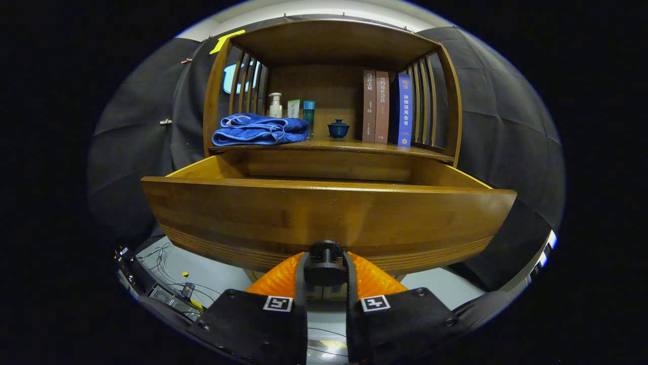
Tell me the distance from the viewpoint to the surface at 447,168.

I'd estimate 26.9 centimeters.

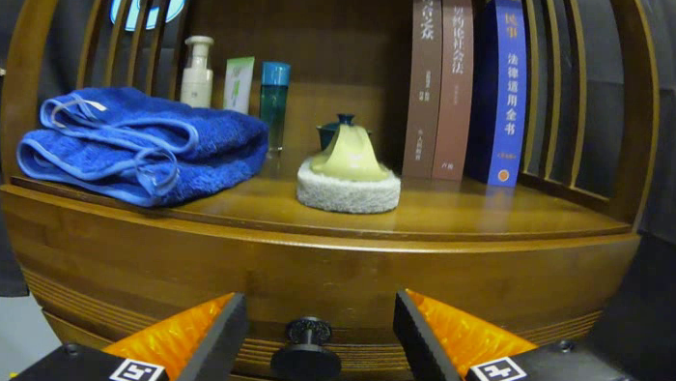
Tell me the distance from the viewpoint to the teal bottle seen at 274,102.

I'd estimate 39.3 centimeters.

